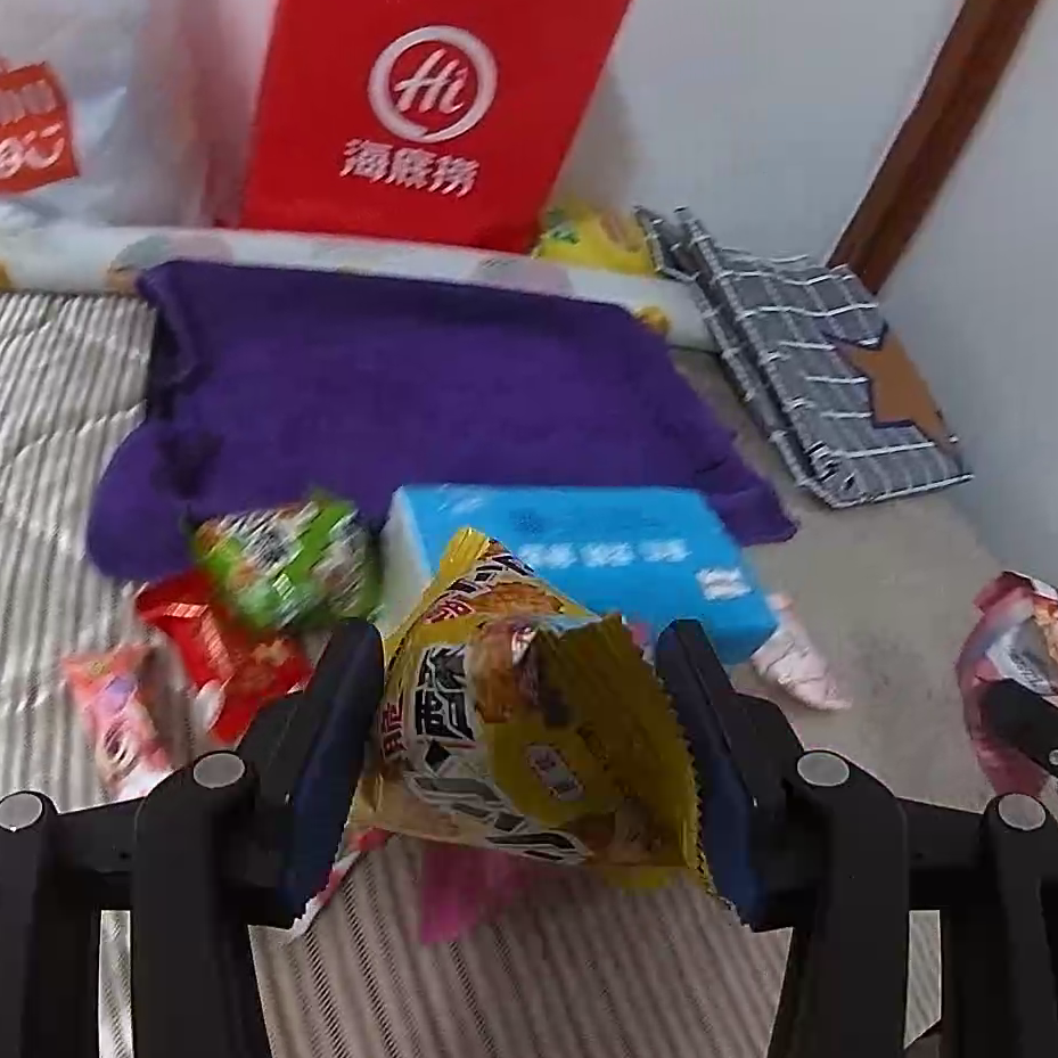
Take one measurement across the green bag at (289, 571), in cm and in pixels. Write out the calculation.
Actual size ≈ 4.5 cm
Opposite edges: (276, 509), (304, 634)
Apparent size = √((304 - 276)² + (634 - 509)²) = 128 px
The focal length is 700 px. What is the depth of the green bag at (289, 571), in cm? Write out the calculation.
Depth = focal length · actual size / apparent size = 700 · 4.5 / 128 = 24.6 cm
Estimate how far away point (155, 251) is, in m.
0.379
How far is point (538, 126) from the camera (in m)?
0.466
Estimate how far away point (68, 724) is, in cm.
20.4
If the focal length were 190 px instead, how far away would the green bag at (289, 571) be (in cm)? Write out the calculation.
Depth = focal length · actual size / apparent size = 190 · 4.5 / 128 = 6.7 cm
